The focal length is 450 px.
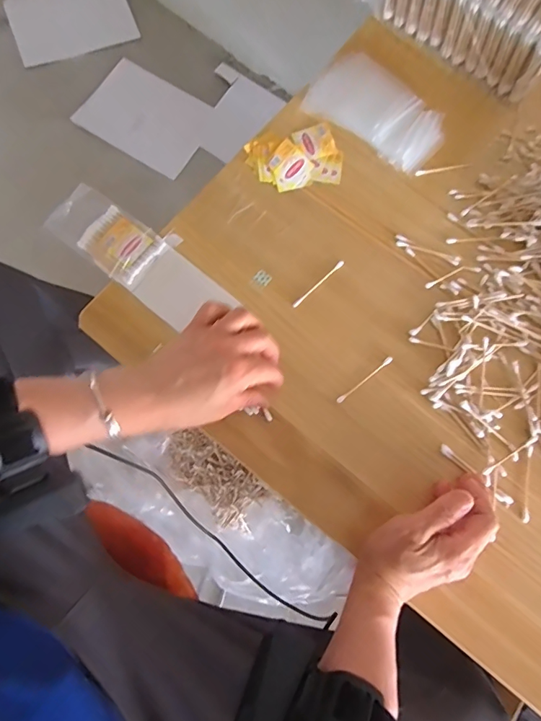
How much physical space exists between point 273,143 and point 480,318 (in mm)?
290

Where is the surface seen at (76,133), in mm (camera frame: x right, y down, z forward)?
(-466, -544, 1082)

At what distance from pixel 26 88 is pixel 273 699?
1346 mm

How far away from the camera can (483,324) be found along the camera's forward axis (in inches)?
18.36

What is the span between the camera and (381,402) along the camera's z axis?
44.3 cm

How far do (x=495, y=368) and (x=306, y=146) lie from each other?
1.021 feet

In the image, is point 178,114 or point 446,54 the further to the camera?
point 178,114

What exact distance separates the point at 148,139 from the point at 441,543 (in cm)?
109.0

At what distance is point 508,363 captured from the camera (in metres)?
0.456

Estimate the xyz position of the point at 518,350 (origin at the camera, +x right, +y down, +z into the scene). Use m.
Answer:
(0.253, -0.011, 0.462)

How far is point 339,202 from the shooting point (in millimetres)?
493

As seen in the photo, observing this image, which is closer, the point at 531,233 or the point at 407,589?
the point at 407,589

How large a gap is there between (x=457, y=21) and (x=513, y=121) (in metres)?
0.126

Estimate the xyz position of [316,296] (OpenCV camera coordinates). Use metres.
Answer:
(0.047, -0.066, 0.466)

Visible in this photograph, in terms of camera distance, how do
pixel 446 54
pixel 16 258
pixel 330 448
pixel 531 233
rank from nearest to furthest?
1. pixel 330 448
2. pixel 531 233
3. pixel 446 54
4. pixel 16 258

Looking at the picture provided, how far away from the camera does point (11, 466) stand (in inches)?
11.76

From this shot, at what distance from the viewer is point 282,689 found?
0.302m

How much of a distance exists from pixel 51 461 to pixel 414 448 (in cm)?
31.7

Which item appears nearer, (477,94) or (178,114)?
(477,94)

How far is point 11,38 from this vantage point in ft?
3.677

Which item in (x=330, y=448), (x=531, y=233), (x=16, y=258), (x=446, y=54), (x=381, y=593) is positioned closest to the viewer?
(x=381, y=593)

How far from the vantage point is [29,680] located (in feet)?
0.985

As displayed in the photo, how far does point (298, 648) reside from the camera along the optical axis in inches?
12.49
